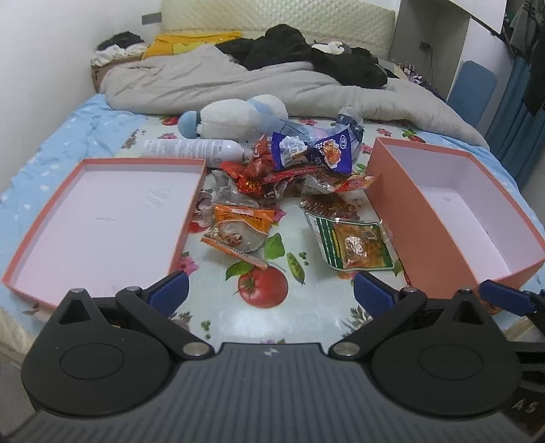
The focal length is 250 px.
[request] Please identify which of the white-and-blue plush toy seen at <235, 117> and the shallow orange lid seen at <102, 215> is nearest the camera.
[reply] the shallow orange lid
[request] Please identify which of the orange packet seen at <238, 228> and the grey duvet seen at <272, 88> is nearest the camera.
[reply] the orange packet
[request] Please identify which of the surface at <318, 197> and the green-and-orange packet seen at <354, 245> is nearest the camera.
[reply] the green-and-orange packet seen at <354, 245>
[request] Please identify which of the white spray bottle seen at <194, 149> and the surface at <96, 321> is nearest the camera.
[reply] the surface at <96, 321>
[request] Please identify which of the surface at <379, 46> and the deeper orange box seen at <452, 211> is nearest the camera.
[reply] the deeper orange box seen at <452, 211>
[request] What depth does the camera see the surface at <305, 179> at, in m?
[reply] roughly 0.464 metres
